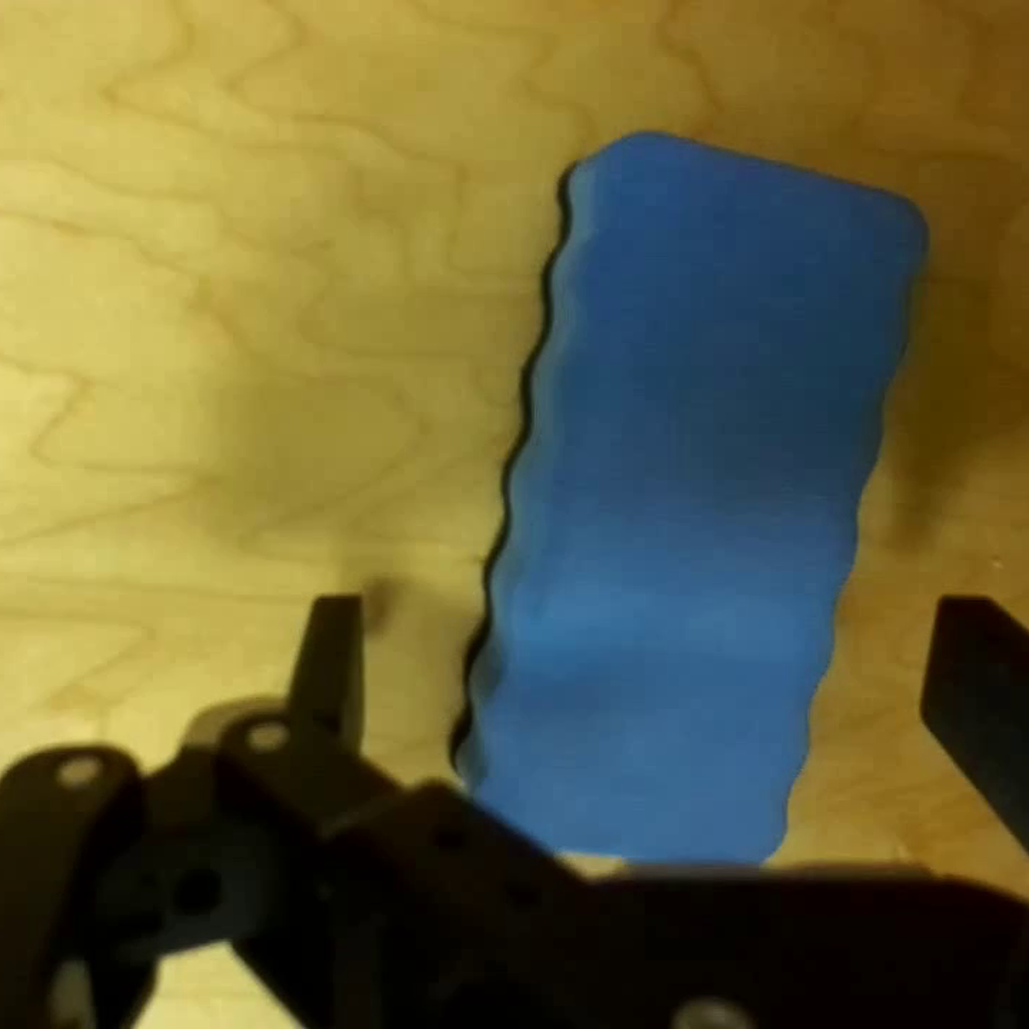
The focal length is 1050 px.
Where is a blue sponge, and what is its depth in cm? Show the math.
Position in the image: (733, 262)
Edges: (605, 853), (758, 159)
Size in the image = √((758 - 605)² + (853 - 159)²) = 711 px
Physical size ≈ 10.6 cm
Depth = focal length × physical size / size in the image = 1050 × 10.6 / 711 = 15.7 cm
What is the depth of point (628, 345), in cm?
15.1
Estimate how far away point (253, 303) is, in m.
0.163
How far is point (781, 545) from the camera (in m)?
0.160
